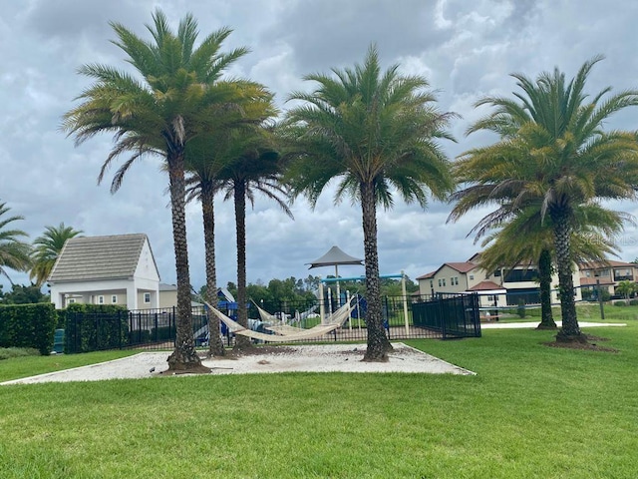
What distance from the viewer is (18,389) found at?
8.41 metres

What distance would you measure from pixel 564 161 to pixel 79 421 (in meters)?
13.6

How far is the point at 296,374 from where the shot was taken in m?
9.58

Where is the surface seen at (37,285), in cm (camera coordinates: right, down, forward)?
(-2290, 377, 4166)

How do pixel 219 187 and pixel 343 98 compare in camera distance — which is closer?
pixel 343 98

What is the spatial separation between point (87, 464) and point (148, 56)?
30.1 feet

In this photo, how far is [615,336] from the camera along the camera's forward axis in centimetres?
1698

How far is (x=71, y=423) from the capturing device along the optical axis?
5957 mm

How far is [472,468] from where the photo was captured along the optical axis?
4480 mm

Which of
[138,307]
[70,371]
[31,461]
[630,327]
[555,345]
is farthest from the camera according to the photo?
[138,307]

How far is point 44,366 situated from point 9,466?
8.85 m

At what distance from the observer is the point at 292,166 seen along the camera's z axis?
13.6 meters

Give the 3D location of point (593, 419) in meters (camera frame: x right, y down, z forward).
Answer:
(3.37, 2.21, 6.29)

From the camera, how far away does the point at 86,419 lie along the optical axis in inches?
242

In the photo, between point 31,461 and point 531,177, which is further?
point 531,177

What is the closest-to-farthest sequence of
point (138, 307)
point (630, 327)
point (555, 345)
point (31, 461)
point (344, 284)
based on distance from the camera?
point (31, 461) < point (555, 345) < point (630, 327) < point (138, 307) < point (344, 284)

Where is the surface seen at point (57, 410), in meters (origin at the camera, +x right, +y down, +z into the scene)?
(-3.40, 2.22, 6.66)

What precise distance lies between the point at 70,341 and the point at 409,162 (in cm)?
1233

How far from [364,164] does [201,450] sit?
8974 millimetres

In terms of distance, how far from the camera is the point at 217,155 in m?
13.4

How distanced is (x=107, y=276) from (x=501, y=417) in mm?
24853

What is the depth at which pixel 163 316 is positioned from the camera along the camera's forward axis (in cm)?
2256

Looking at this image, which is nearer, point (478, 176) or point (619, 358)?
point (619, 358)
